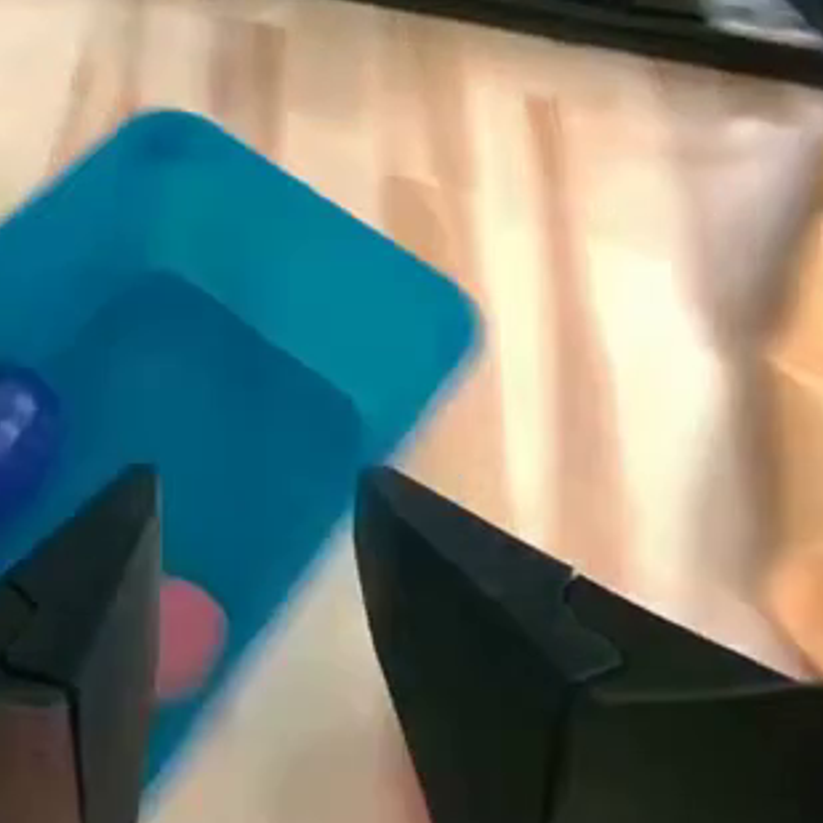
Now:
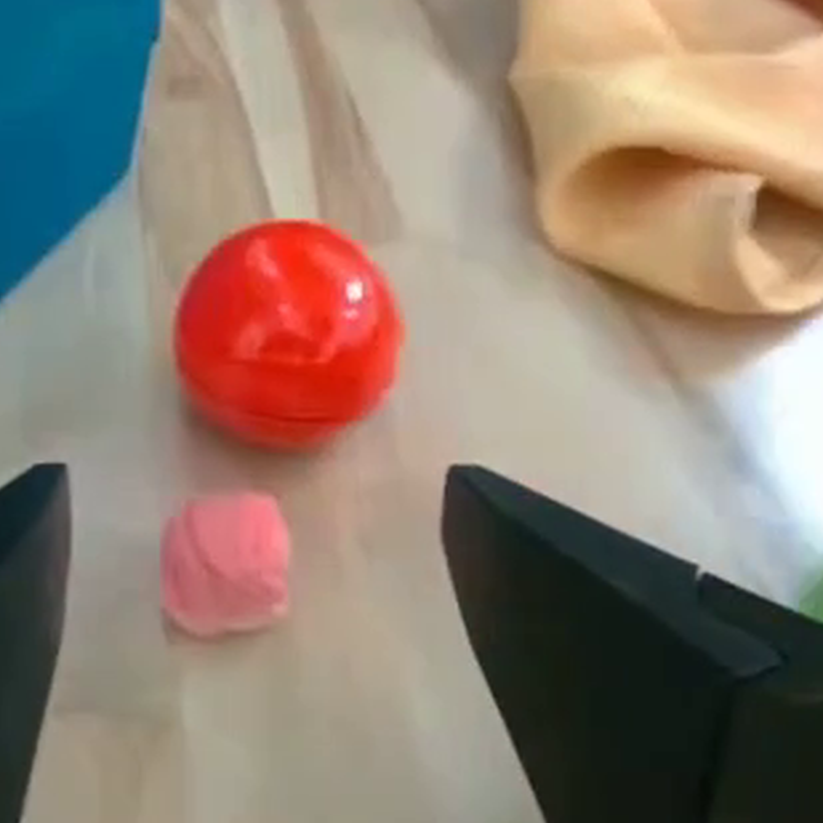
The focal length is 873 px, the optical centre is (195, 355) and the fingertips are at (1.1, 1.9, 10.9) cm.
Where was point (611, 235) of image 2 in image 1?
out of view
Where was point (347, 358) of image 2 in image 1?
out of view
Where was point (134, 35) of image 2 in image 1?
[439, 366]
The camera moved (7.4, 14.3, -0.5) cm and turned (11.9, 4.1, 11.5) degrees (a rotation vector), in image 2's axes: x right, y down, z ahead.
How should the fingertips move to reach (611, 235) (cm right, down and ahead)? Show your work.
In image 1: out of view, so can't triangulate
Depth ≈ 27.1 cm
Right of the camera = (x − centre x) × depth ÷ focal length = (611 − 195) × 27.1 ÷ 873 = 12.9 cm
Down from the camera = (y − centre y) × depth ÷ focal length = (235 − 355) × 27.1 ÷ 873 = -3.7 cm
From the fingertips = (right, down, depth) − fingertips = (12.9, -3.7, 27.1) − (1.1, 1.9, 10.9) = (11.8, -5.6, 16.2) cm
Is that point where the fingertips would close? no
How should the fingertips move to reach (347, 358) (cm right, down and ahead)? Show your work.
In image 1: out of view, so can't triangulate
Depth ≈ 19.3 cm
Right of the camera = (x − centre x) × depth ÷ focal length = (347 − 195) × 19.3 ÷ 873 = 3.4 cm
Down from the camera = (y − centre y) × depth ÷ focal length = (358 − 355) × 19.3 ÷ 873 = 0.1 cm
From the fingertips = (right, down, depth) − fingertips = (3.4, 0.1, 19.3) − (1.1, 1.9, 10.9) = (2.3, -1.8, 8.4) cm
Is that point where the fingertips would close? no
